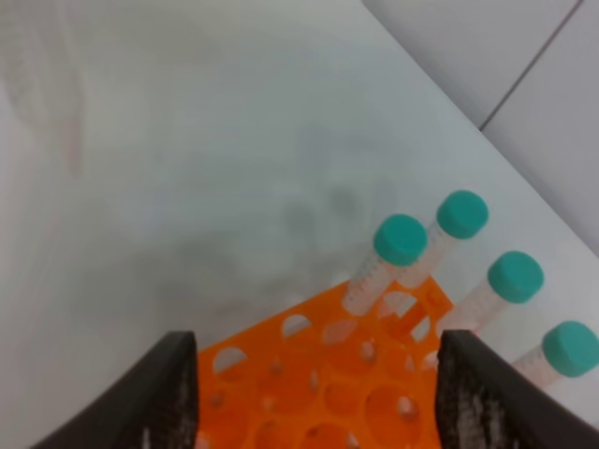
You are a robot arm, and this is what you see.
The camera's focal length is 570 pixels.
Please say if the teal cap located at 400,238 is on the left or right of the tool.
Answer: right
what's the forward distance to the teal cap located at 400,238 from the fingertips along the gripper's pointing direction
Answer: about 0.108 m
